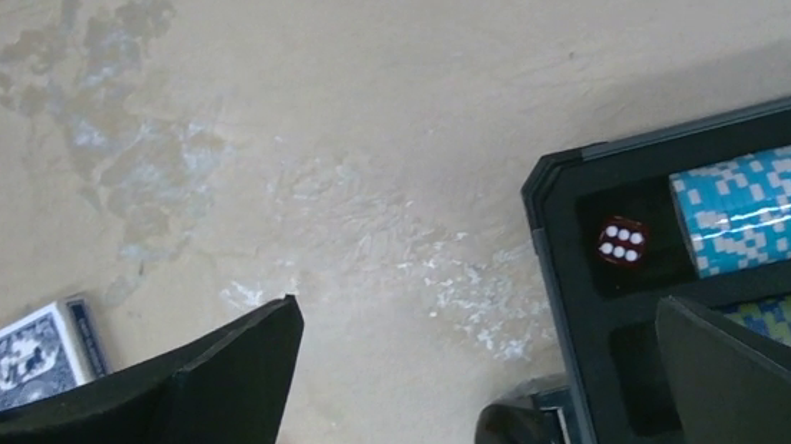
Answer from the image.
**Question:** The red die at (622, 235), relative to the gripper: left side or right side? Tell me briefly.
**Answer:** It's right for the red die at (622, 235).

**Question:** please estimate depth for the red die at (622, 235)
[centimetres] Tell me briefly.
**Answer:** Looks like 23.9 cm.

